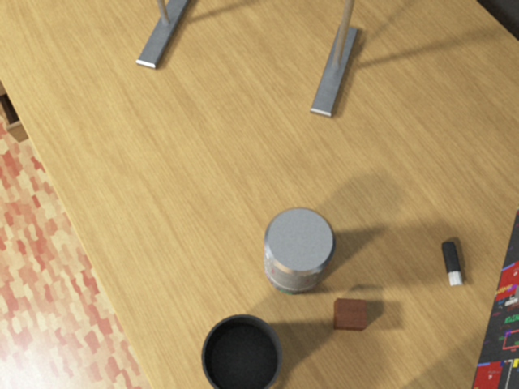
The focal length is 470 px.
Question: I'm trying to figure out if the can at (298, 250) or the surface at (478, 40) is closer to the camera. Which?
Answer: the can at (298, 250)

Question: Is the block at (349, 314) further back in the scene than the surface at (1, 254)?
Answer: nope

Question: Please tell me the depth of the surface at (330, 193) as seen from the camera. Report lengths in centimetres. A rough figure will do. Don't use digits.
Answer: sixty-two centimetres

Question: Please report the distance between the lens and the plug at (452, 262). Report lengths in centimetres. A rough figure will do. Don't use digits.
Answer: fifty-seven centimetres

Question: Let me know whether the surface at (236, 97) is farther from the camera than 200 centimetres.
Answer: nope

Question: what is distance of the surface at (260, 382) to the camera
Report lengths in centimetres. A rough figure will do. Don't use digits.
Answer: fifty-three centimetres

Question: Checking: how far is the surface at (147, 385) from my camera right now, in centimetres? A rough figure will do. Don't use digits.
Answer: one hundred seventeen centimetres

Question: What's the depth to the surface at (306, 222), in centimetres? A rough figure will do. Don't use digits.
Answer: forty-nine centimetres

